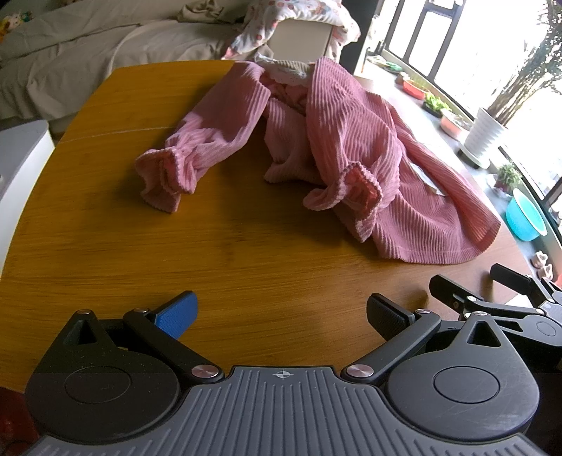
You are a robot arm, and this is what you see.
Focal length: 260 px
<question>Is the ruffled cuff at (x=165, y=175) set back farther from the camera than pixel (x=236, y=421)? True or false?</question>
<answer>True</answer>
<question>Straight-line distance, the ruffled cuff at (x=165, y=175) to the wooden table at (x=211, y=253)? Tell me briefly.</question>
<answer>Straight line: 0.070 meters.</answer>
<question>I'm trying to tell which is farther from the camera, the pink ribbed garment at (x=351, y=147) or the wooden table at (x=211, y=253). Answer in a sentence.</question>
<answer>The more distant is the pink ribbed garment.</answer>
